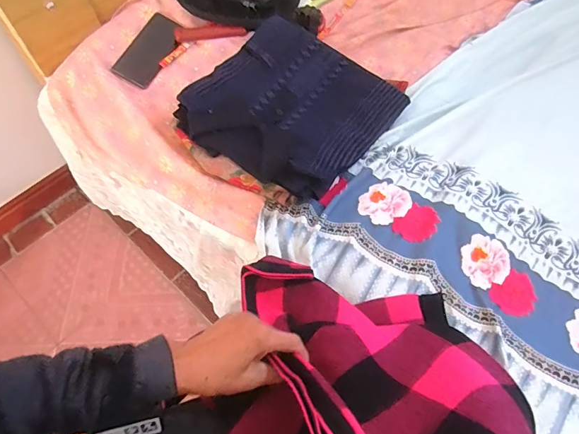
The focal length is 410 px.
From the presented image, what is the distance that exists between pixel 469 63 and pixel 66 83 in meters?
0.818

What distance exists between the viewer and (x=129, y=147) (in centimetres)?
75.1

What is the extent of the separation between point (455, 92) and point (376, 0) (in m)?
0.304

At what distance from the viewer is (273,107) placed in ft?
2.442

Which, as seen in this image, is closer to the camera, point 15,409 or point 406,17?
point 15,409

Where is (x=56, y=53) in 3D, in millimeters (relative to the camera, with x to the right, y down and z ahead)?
(-448, -315, 786)

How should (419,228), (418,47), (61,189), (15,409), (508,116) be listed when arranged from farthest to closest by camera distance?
(61,189) → (418,47) → (508,116) → (419,228) → (15,409)

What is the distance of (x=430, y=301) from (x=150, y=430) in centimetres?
40.4

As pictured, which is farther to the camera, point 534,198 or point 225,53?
point 225,53

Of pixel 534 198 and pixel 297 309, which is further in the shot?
pixel 534 198

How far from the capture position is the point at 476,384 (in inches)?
16.25

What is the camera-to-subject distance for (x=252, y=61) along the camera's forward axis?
75.8cm

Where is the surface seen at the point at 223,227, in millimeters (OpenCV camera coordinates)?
(-112, 19, 692)

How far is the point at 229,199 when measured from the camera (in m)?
0.703

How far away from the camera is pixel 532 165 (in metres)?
0.725

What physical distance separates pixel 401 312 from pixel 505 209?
255mm

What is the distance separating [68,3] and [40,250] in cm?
68.6

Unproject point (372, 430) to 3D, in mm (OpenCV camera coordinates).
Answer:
(82, 209, 402)

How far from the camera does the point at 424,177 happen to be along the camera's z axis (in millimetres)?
707

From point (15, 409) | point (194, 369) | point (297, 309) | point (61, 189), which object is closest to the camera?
point (15, 409)

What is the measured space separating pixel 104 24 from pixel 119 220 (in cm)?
55.2

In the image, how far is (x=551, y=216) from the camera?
67.6cm

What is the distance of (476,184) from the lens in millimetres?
679
